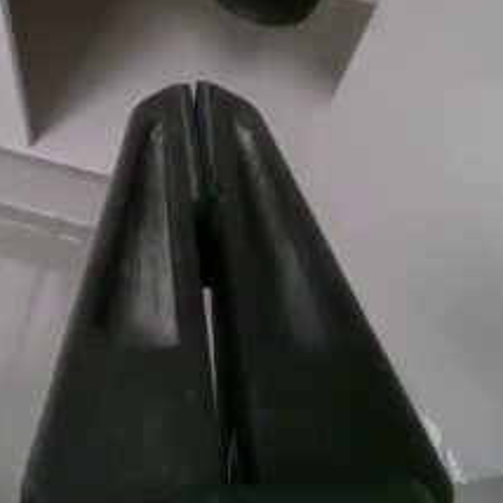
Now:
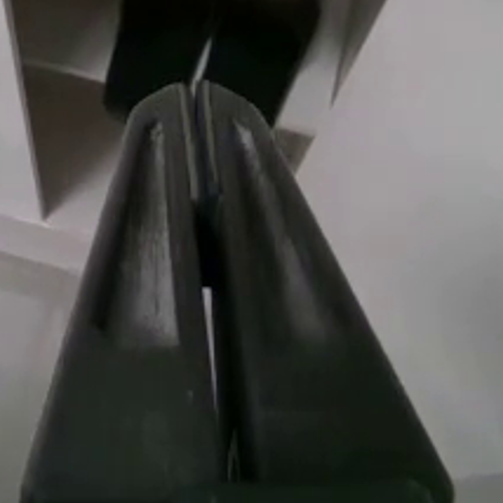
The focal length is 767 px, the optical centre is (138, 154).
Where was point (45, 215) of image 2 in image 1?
[33, 141]
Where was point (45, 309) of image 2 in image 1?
[31, 265]
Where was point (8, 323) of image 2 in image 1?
out of view
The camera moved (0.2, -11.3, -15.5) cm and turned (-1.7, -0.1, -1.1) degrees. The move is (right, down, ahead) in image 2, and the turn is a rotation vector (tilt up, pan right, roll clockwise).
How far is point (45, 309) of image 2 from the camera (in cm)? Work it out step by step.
Same point in image 1: (31, 265)
Lens distortion: small
With the camera's turn undone = (31, 265) rotated by (1.7, 0.1, 1.1) degrees = (31, 240)
Parallax in y = 240 - 309 = -69 px
Pixels from centre = 240 - 154 = 86 px
Depth = (focal length * move down - pixels from centre * move ahead) / parallax = (767 * (-11.3) - 86 * (-15.5)) / (-69) = (-8667.1 - (-1333)) / (-69) = -7334.1 / (-69) = 106.3 cm
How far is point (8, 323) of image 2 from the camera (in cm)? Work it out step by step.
Same point in image 1: out of view, so can't triangulate
Depth ~ 103.8 cm
